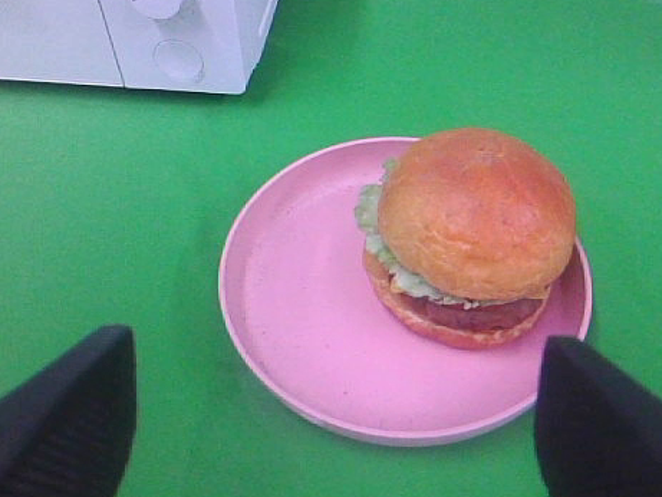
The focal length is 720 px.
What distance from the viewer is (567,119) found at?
1.732 ft

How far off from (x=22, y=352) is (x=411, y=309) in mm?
221

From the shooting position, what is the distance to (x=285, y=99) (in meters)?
0.54

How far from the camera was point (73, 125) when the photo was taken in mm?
531

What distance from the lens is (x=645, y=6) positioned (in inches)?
24.16

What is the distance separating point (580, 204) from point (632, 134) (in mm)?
85

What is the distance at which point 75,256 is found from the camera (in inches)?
18.05

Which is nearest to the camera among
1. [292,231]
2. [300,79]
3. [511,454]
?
[511,454]

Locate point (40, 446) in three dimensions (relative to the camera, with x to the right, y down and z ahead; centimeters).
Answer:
(-3.5, 2.4, 9.0)

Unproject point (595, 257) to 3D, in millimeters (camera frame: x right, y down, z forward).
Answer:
(166, 6, 451)

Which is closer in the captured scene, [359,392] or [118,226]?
[359,392]

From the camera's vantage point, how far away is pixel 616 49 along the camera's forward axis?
57.8 centimetres

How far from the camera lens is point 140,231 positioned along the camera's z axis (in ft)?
1.54

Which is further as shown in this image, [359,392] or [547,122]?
[547,122]

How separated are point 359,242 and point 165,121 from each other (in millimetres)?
185

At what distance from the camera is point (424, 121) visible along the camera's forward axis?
528 millimetres

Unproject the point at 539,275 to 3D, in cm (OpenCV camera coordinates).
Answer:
(10.2, 1.3, 35.2)

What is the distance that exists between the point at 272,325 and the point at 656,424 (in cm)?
33.6

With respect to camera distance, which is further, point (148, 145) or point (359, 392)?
point (148, 145)

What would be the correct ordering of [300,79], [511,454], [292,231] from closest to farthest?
[511,454] < [292,231] < [300,79]

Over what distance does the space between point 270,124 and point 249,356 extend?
8.12 inches

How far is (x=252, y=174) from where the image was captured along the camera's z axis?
19.59 inches

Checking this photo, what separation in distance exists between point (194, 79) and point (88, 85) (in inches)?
3.99
